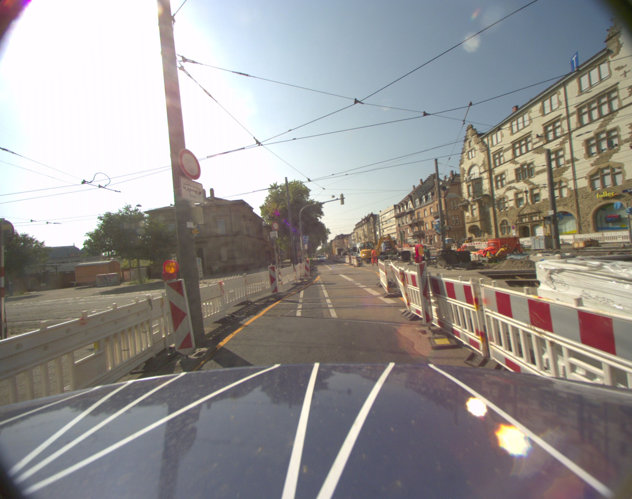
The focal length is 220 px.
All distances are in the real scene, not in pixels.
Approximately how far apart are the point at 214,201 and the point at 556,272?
37.4 m

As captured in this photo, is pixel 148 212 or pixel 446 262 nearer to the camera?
pixel 446 262

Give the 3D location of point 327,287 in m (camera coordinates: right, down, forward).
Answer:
(0.53, 1.85, 11.60)

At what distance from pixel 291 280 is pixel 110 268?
29865 millimetres

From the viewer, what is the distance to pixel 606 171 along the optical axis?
22.6 meters

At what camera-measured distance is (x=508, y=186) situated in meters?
33.5

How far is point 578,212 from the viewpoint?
25.0 meters

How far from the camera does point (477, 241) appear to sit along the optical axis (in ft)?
132

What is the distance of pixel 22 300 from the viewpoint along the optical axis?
778 inches

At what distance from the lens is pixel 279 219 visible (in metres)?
42.3

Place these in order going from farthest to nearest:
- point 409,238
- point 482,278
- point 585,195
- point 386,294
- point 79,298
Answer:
1. point 409,238
2. point 585,195
3. point 79,298
4. point 482,278
5. point 386,294

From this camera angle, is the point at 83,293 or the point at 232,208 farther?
the point at 232,208

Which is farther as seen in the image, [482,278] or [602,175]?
[602,175]

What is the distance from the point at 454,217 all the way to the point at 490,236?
1241 centimetres

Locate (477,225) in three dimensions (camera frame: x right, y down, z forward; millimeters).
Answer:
(29077, -4737, 40328)

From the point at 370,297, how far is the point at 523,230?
37.3 meters

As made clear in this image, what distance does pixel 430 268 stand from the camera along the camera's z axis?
52.4ft

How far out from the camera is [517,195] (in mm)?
32319

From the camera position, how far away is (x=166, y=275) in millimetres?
31773

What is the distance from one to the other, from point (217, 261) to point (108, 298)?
55.2ft

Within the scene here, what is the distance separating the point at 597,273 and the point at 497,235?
33.2 m

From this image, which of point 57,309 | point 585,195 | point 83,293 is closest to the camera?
point 57,309

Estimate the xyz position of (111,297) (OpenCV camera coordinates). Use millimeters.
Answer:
(-14797, 3272, 15993)
